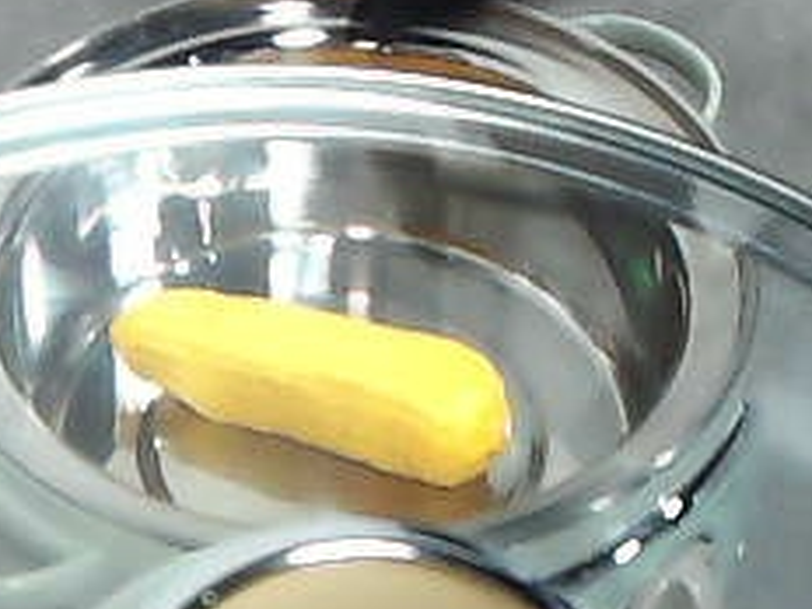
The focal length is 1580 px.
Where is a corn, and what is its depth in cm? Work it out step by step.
Pixel: (411, 400)
Opposite edges: (118, 319), (509, 430)
Size in the image = √((509 - 118)² + (430 - 319)²) = 406 px
Real size ≈ 11.4 cm
Distance from the camera = focal length · real size / size in the image = 1580 · 11.4 / 406 = 44.4 cm
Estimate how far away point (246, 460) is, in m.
0.456
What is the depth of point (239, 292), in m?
0.454
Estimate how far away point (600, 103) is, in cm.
49.3
